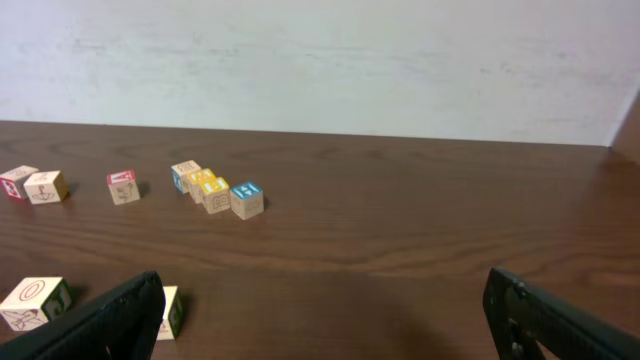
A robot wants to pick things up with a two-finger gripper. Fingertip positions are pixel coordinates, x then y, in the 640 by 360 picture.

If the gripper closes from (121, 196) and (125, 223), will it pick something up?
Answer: No

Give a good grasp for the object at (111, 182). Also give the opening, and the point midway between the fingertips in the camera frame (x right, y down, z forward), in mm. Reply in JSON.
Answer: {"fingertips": [[100, 189], [144, 201]], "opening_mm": 71, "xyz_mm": [-243, 21, 402]}

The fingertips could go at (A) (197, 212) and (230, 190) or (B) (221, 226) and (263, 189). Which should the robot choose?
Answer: A

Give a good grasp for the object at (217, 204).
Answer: [[185, 214], [229, 179]]

